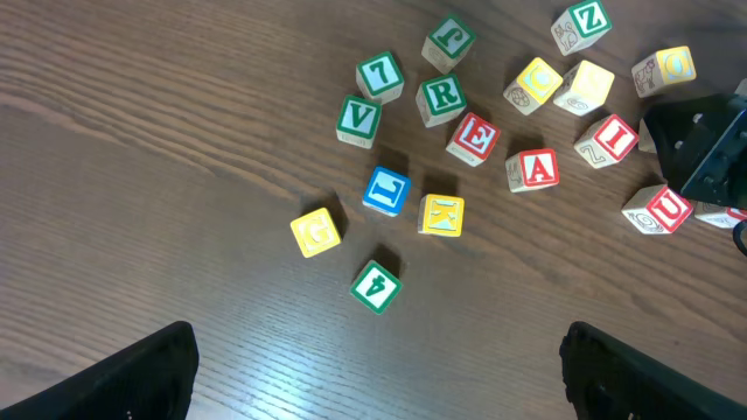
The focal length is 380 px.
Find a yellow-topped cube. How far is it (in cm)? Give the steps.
Location: (581, 93)
Edge pixels: (564, 79), (605, 99)
Span in pixels = √((605 - 564)² + (99 - 79)²) = 46 px
Actual span ≈ 3.6 cm
Distance from the camera = focal length × actual span / span in pixels = 380 × 3.6 / 46 = 29.7 cm
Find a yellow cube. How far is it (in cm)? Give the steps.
Location: (315, 231)
Edge pixels: (296, 241), (333, 225)
Span in pixels = √((333 - 296)² + (241 - 225)²) = 40 px
Actual span ≈ 3.0 cm
Distance from the camera = focal length × actual span / span in pixels = 380 × 3.0 / 40 = 28.5 cm
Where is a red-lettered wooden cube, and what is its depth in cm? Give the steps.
Location: (473, 141)
Edge pixels: (457, 130), (491, 150)
Span in pixels = √((491 - 457)² + (150 - 130)²) = 39 px
Actual span ≈ 3.1 cm
Distance from the camera = focal length × actual span / span in pixels = 380 × 3.1 / 39 = 30.2 cm
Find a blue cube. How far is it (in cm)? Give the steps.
Location: (385, 197)
Edge pixels: (379, 210), (395, 173)
Span in pixels = √((395 - 379)² + (210 - 173)²) = 40 px
Actual span ≈ 3.2 cm
Distance from the camera = focal length × actual span / span in pixels = 380 × 3.2 / 40 = 30.4 cm
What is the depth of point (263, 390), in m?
0.305
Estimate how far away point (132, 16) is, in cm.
32.7
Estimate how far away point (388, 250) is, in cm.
32.0
